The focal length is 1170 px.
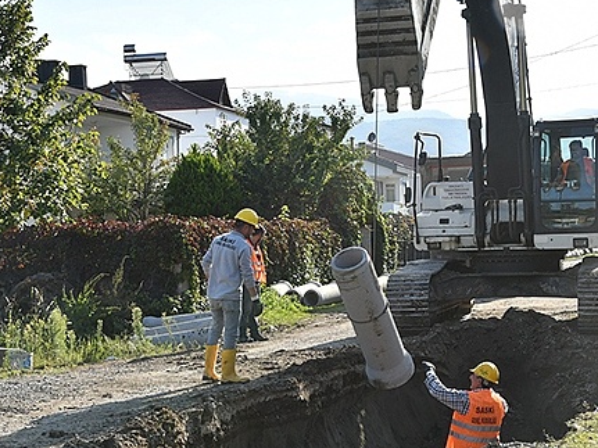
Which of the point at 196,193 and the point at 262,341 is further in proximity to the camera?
the point at 196,193

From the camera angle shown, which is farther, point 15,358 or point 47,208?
point 47,208

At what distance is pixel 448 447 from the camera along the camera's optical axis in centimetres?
1141

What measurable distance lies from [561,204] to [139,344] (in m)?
6.24

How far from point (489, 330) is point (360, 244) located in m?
16.9

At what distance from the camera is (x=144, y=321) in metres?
18.8

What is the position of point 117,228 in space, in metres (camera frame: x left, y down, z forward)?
(3.22, 0.07, 20.83)

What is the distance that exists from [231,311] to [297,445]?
1.40 metres

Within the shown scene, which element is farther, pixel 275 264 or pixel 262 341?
pixel 275 264

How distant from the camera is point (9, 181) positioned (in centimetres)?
1799

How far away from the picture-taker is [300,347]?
16.8 m

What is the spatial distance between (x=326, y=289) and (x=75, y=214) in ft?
20.8

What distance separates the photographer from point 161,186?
96.9 feet

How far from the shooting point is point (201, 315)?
19.1 m

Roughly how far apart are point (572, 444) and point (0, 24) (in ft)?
41.2

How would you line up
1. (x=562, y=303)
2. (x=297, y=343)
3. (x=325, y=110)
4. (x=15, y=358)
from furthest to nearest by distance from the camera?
(x=325, y=110)
(x=562, y=303)
(x=297, y=343)
(x=15, y=358)

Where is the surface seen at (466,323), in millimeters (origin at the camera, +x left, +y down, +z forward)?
(-2388, 1421, 16625)

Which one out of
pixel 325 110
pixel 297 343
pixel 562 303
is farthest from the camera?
pixel 325 110

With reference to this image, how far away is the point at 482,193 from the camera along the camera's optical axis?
15733 millimetres

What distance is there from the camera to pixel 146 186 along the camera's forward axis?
29.5m

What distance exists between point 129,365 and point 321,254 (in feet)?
49.4

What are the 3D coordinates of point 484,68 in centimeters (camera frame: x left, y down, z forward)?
(-235, -196, 1478)

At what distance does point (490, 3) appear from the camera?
13.9m
